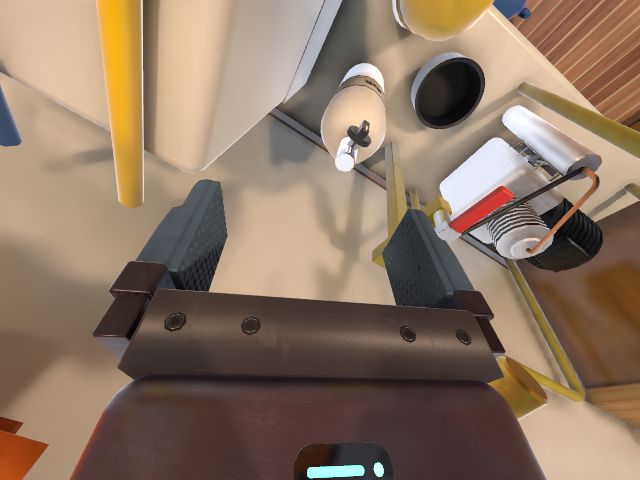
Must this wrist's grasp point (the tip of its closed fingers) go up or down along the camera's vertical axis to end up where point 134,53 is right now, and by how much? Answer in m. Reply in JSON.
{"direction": "up", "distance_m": 0.125}

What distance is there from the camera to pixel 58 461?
0.184 meters

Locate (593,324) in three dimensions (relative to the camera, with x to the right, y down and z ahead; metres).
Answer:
(0.822, 0.254, 0.706)

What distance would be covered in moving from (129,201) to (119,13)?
179 millimetres

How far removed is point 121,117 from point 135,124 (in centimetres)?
1.0

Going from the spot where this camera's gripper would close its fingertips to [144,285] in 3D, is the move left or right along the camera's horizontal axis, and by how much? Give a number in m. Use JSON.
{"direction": "left", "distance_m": 0.047}

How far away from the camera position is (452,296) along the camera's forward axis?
90 mm

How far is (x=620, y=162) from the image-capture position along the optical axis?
2.116 ft

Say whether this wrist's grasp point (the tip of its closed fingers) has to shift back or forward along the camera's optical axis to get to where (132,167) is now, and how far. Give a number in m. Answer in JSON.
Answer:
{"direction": "forward", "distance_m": 0.105}

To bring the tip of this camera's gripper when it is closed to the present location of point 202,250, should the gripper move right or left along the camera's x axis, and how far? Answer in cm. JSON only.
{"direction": "left", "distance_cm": 4.4}

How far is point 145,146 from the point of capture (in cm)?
24.1

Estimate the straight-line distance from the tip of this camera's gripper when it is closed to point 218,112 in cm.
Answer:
17.2

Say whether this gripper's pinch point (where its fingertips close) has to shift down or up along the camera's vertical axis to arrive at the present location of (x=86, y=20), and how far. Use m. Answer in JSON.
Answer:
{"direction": "up", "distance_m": 0.153}

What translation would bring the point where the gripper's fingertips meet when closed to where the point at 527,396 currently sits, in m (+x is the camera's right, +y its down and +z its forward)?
(0.148, 0.119, 0.033)

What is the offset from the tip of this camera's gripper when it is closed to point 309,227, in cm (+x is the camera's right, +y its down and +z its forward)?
(-1.8, -1.6, 35.5)

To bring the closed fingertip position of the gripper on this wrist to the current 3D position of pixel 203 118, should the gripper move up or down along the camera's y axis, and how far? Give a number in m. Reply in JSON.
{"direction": "up", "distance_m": 0.102}

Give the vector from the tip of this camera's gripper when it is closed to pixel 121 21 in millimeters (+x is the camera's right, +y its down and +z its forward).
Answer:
(-126, -133, 22)

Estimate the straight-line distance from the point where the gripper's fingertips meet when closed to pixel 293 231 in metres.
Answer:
0.329

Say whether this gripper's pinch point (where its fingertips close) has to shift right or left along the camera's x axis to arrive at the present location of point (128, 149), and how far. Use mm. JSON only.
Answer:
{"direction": "left", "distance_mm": 176}
